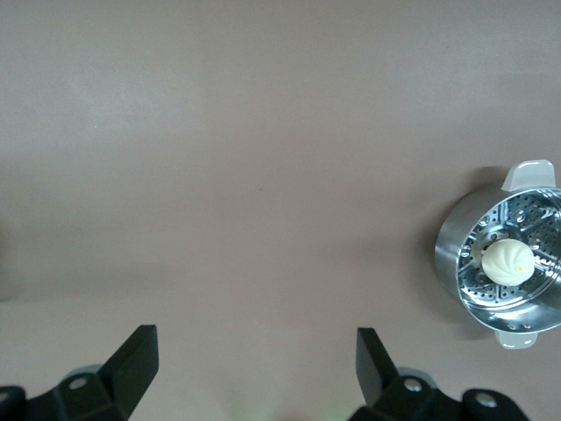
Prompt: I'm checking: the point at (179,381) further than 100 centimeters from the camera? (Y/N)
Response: N

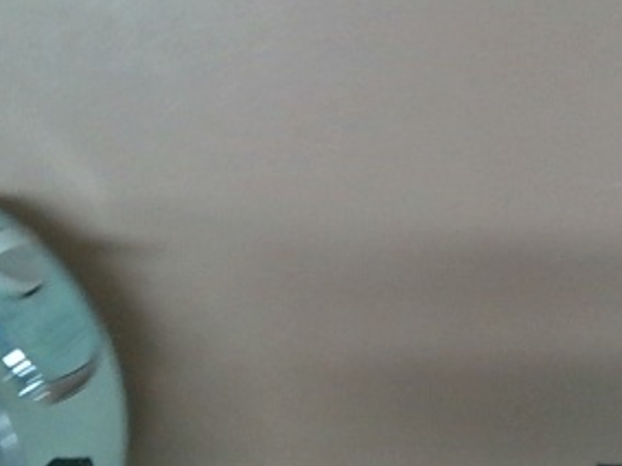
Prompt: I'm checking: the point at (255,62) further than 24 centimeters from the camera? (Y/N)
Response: Y

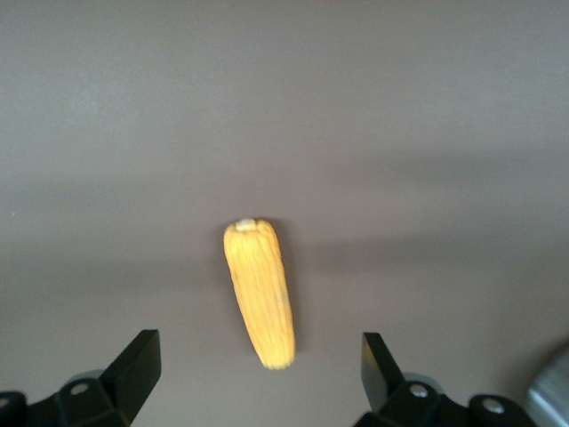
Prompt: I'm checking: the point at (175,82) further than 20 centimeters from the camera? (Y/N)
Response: Y

